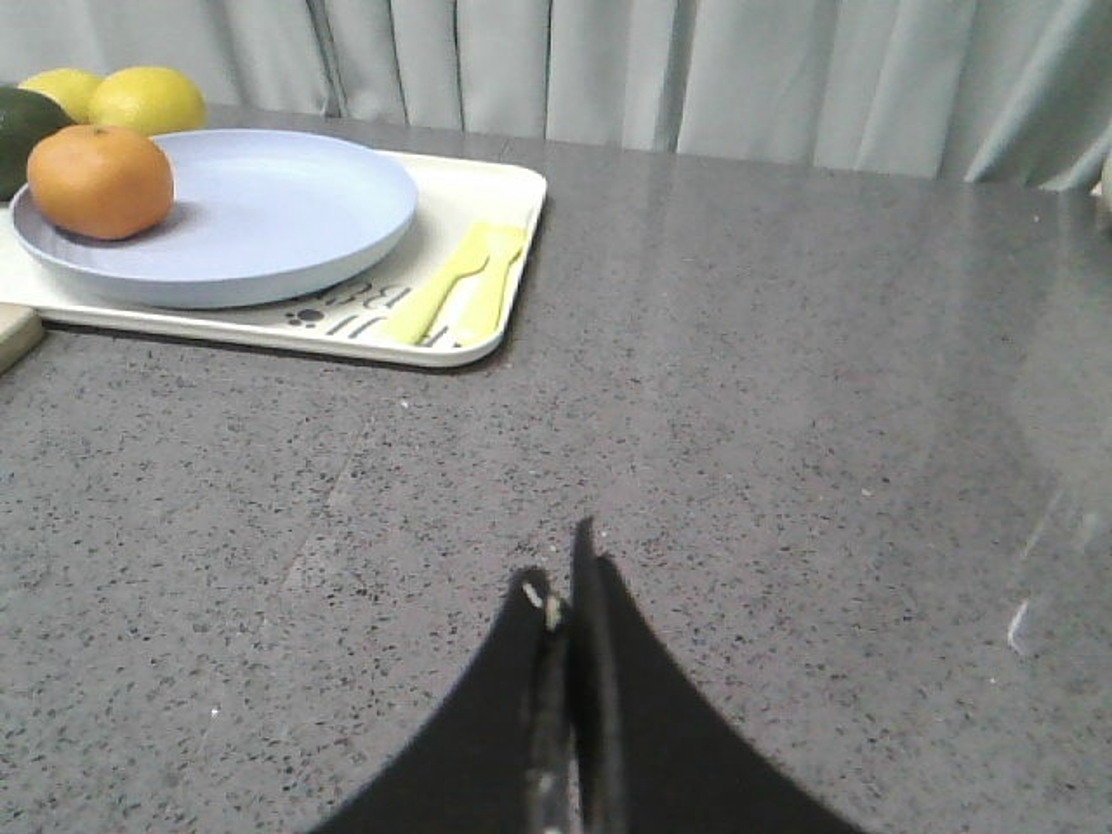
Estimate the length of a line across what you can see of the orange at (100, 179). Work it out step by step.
Physical size ≈ 6.4 cm
Edge pixels: (100, 125), (100, 238)
Size in the image = 238 − 125 = 113 px
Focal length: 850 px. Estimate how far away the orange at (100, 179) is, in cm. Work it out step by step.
Distance = focal length × physical size / size in the image = 850 × 6.4 / 113 = 48.1 cm
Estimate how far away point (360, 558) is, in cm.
32.2
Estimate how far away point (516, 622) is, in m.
0.096
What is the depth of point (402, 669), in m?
0.284
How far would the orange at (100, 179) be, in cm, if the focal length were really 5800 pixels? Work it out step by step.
Distance = focal length × physical size / size in the image = 5800 × 6.4 / 113 = 328.5 cm
